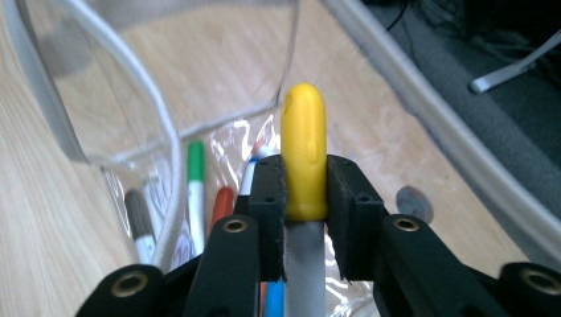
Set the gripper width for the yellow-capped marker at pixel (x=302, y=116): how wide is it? The breadth of the yellow-capped marker at pixel (x=302, y=116) is about 16 millimetres.
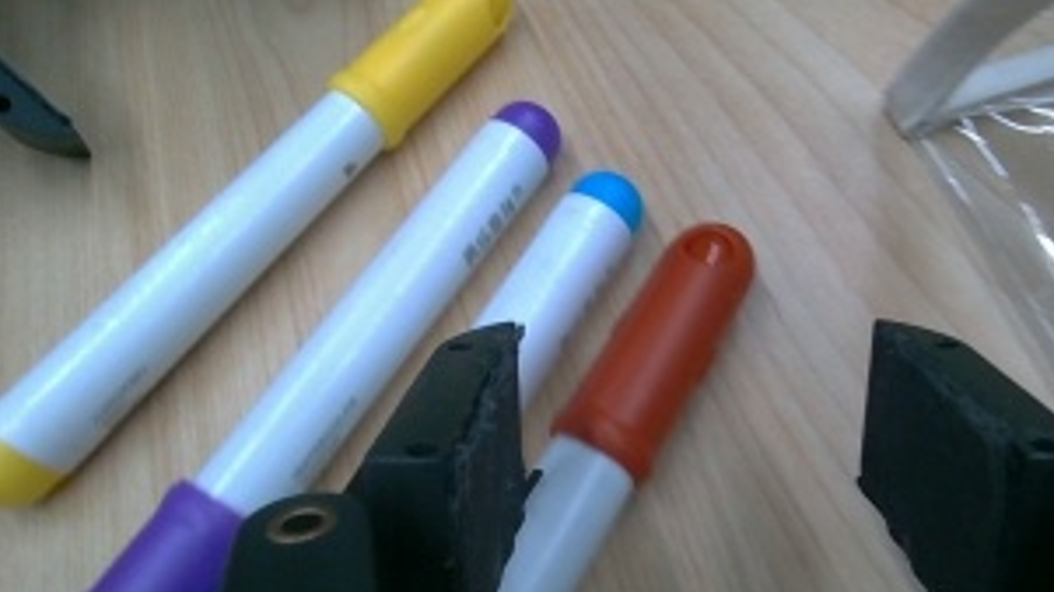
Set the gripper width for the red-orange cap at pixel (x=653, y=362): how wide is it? The breadth of the red-orange cap at pixel (x=653, y=362) is about 16 millimetres.
